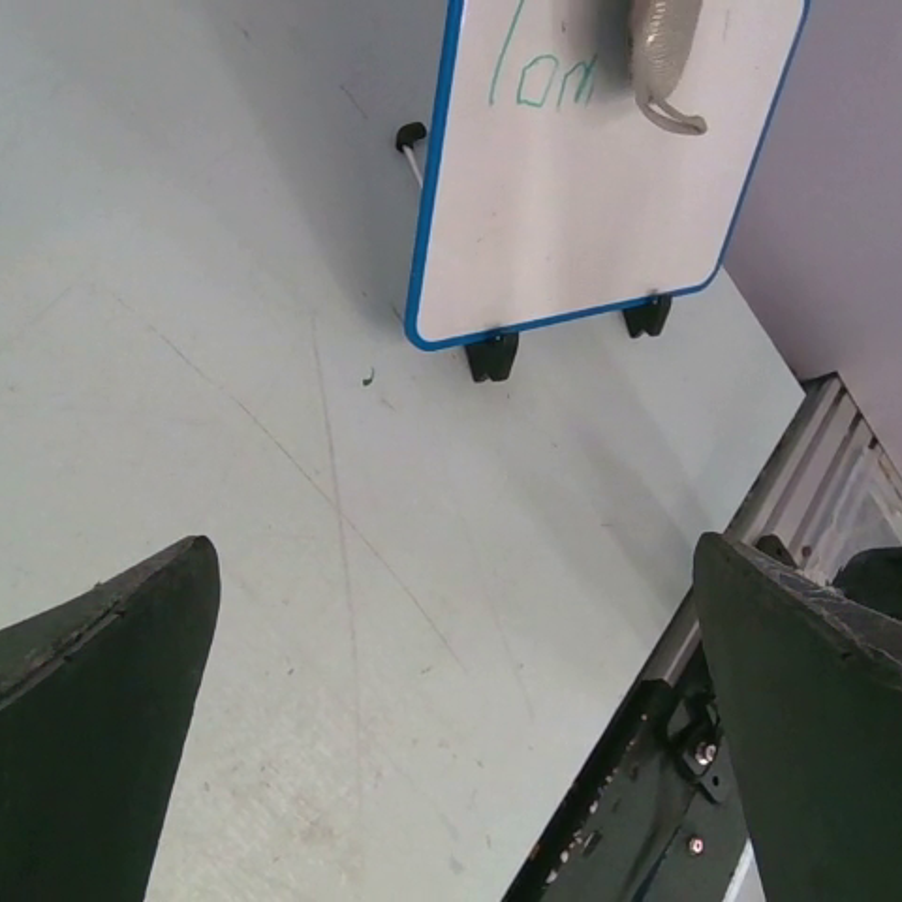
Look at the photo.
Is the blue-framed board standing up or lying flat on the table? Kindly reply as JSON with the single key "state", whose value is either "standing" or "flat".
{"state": "standing"}
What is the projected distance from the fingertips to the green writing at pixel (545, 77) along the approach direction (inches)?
12.6 inches
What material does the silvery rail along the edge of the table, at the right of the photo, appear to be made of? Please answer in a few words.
Metal, possibly aluminium
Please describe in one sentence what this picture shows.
Two dark gripper fingers extend over a pale, scratched tabletop on which a small blue-framed whiteboard stands on black feet, with a greyish object in front of the board near the top of the view.
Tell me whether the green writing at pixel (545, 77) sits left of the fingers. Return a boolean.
false
